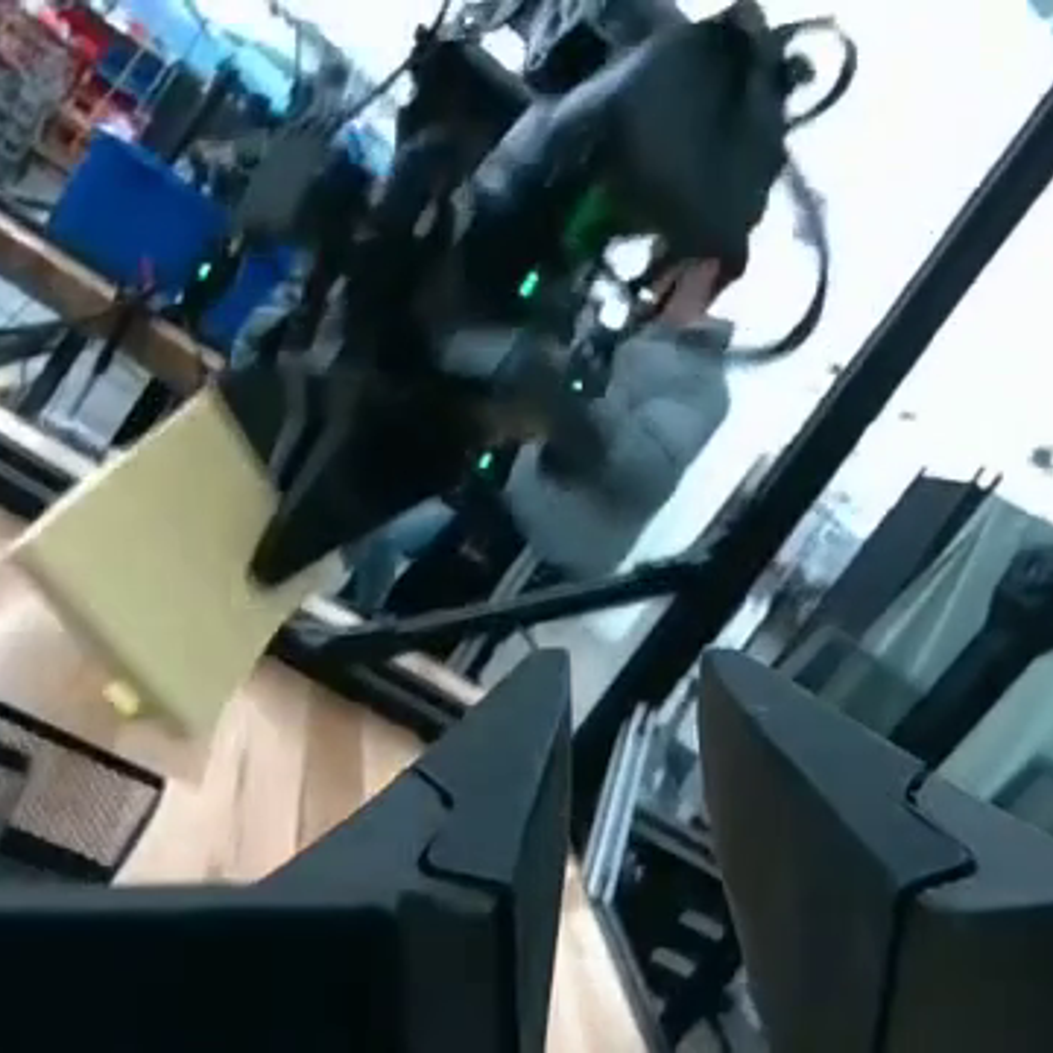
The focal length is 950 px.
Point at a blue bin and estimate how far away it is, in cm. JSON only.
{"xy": [138, 223], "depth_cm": 182.0}
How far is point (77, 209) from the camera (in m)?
1.816
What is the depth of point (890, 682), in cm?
255.0
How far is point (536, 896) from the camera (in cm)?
6.6
